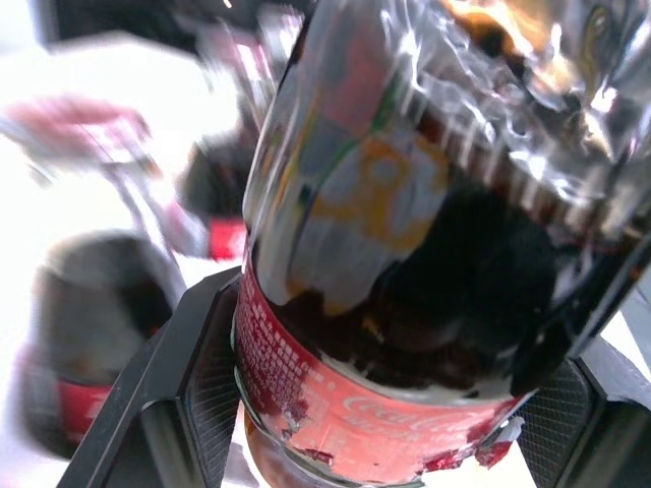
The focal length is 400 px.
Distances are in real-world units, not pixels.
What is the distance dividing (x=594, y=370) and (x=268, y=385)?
0.052 metres

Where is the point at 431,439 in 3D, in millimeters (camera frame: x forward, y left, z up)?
(61, -16, -30)

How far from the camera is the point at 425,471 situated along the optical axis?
0.068m

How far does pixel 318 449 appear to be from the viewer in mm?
65

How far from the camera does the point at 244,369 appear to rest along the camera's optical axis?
0.225ft

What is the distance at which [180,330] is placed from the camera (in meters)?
0.067

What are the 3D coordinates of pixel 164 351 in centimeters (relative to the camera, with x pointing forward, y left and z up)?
(6.3, 2.5, -1.7)

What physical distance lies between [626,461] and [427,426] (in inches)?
1.18

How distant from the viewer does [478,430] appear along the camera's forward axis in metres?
0.063

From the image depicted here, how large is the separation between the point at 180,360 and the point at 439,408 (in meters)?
0.039

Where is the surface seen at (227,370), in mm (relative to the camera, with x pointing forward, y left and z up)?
(71, 17, -22)

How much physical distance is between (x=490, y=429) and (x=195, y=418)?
0.155 feet

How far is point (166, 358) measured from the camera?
62 millimetres

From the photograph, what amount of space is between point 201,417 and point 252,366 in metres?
0.011

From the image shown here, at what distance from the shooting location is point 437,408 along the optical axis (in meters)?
0.056

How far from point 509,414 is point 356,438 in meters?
0.026

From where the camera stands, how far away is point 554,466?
68 mm

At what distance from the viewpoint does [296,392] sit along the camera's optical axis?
6.0 centimetres
